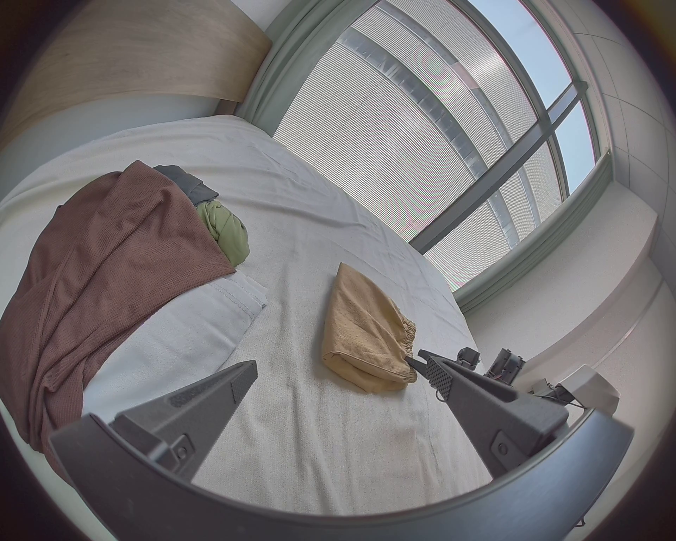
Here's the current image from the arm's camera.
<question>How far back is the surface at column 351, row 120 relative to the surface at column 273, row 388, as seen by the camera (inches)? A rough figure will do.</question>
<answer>27in</answer>
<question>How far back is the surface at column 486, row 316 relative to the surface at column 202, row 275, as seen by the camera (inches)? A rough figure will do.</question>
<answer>53in</answer>
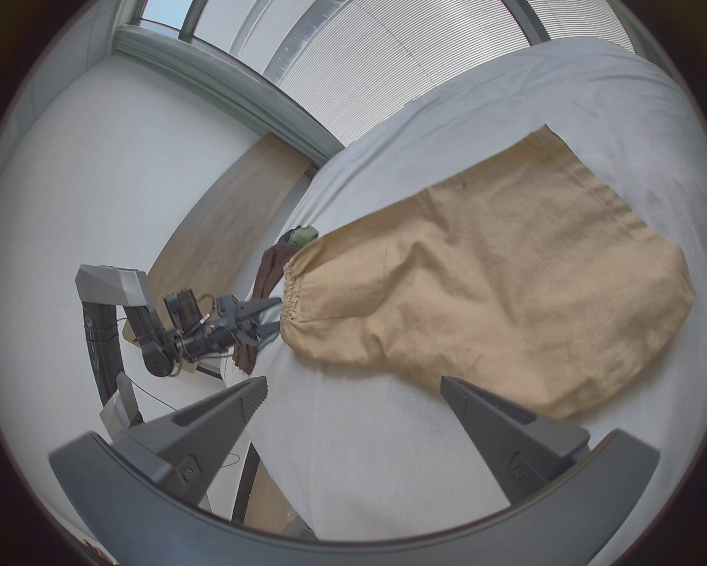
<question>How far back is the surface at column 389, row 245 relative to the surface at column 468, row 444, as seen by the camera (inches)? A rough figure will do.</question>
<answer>6in</answer>
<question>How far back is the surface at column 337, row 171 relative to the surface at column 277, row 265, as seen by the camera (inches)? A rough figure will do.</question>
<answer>10in</answer>
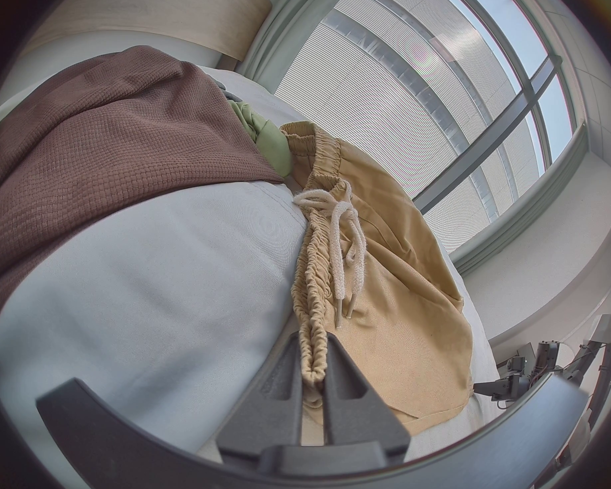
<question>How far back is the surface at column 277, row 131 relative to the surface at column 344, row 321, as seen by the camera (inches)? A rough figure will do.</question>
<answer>2in</answer>
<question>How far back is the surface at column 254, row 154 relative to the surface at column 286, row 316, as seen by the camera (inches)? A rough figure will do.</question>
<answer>2in</answer>
